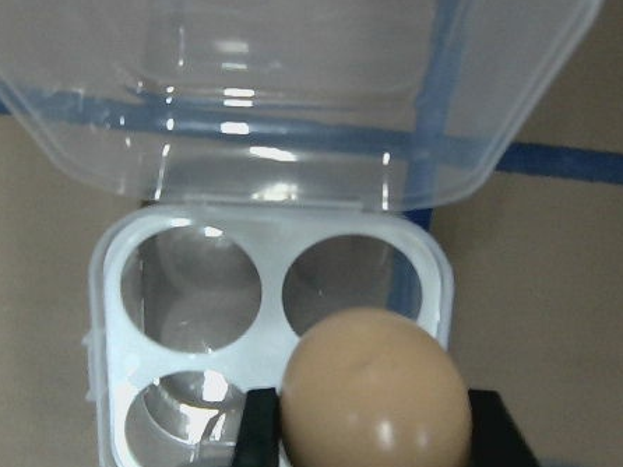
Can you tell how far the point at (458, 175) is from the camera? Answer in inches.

7.9

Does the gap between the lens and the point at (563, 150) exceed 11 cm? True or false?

True

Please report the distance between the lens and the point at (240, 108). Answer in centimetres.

19.8

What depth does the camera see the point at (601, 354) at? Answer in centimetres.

21.6

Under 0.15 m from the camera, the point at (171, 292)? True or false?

False

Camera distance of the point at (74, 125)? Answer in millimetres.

201

